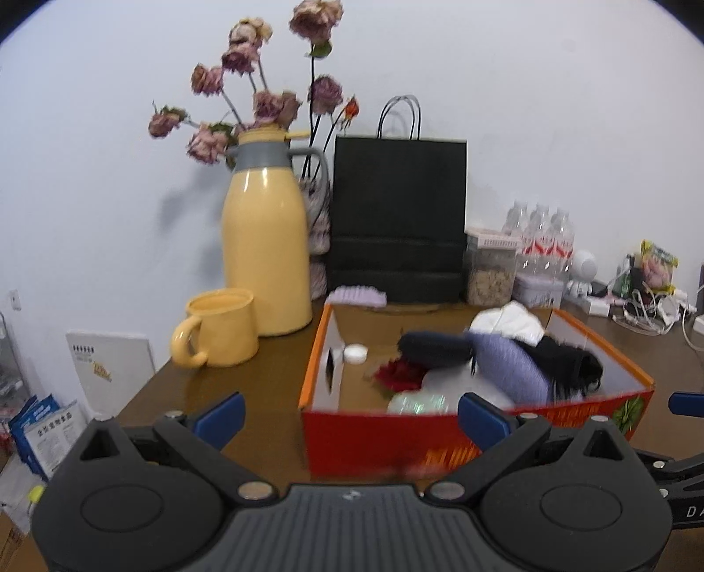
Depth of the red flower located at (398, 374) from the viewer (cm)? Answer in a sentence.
Relative to the camera, the red flower located at (398, 374) sits at a depth of 32.8 cm.
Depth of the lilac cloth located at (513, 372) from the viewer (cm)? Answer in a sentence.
Relative to the camera, the lilac cloth located at (513, 372) sits at a depth of 26.5 cm.
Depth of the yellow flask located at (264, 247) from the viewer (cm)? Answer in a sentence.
Relative to the camera, the yellow flask located at (264, 247) sits at a depth of 45.1 cm.
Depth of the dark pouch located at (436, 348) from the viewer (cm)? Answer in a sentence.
Relative to the camera, the dark pouch located at (436, 348) sits at a depth of 28.2 cm.
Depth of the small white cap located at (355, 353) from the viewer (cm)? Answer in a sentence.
Relative to the camera, the small white cap located at (355, 353) sits at a depth of 42.1 cm.
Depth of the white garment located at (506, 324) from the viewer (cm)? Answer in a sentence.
Relative to the camera, the white garment located at (506, 324) sits at a depth of 34.8 cm.
